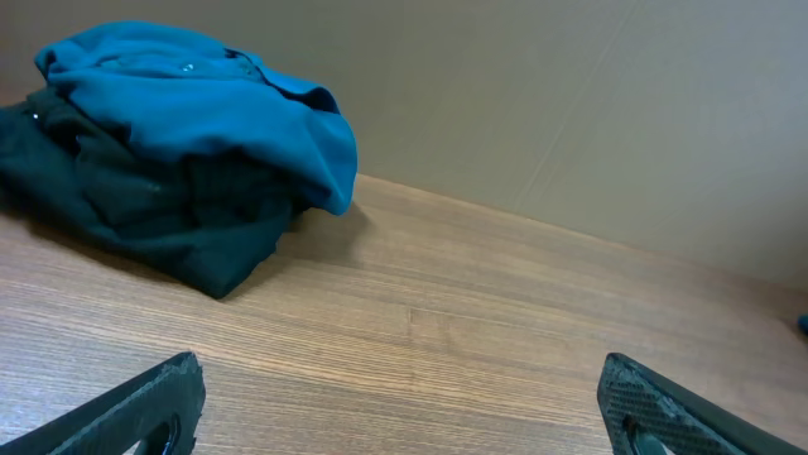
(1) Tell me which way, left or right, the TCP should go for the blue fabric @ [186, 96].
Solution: left
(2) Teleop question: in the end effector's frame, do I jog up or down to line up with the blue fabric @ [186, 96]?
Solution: up
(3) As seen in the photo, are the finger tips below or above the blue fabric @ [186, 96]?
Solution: below
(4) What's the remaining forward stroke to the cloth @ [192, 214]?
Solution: 8.9 inches
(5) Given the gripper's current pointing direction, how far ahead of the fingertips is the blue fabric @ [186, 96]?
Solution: 10.2 inches
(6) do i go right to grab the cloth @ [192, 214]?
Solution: no
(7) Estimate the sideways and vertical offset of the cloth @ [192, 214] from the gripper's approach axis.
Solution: left 6.7 inches / down 2.4 inches
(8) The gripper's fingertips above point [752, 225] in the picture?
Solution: no
